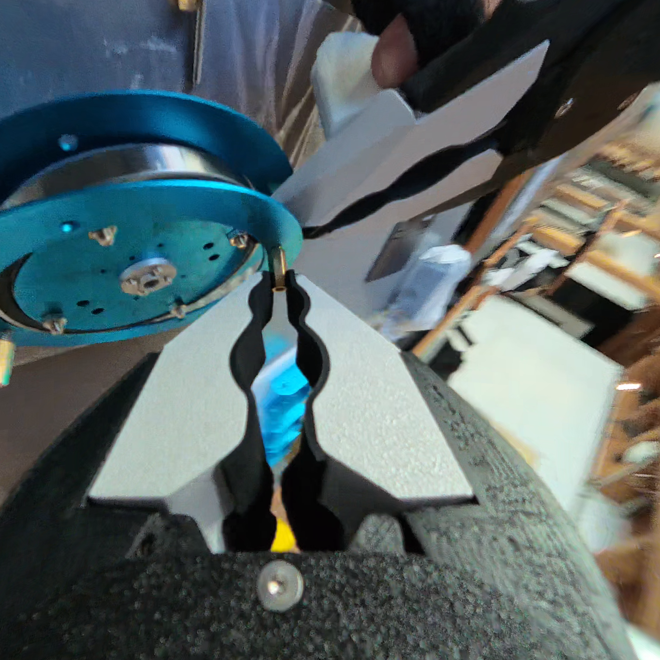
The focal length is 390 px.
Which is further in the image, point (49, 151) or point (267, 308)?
point (267, 308)

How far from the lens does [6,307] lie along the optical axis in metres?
0.105

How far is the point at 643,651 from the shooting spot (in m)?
2.348

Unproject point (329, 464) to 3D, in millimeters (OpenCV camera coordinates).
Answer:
(-1, 24, 70)

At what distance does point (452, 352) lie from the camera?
3.743 meters

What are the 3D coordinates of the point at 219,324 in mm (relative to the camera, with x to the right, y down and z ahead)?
(-31, -1, 102)

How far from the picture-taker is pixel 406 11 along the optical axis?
4.48 inches

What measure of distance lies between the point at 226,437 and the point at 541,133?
0.157 meters

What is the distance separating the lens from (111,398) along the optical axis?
78mm

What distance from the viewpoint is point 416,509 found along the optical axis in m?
0.065

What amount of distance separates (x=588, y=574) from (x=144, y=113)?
0.125 meters

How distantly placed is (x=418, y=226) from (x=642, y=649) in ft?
9.938

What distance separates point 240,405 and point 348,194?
8.2 cm

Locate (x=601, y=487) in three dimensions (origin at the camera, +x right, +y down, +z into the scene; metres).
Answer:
(2.844, 1.689, 4.613)

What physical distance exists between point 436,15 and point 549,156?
3.45 inches

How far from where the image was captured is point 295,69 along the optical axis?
182 millimetres

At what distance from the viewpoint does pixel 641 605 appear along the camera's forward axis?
3.064 meters

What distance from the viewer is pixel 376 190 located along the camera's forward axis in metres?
0.135

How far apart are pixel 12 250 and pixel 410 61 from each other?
0.406 feet

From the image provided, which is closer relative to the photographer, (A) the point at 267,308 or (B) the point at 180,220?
(B) the point at 180,220
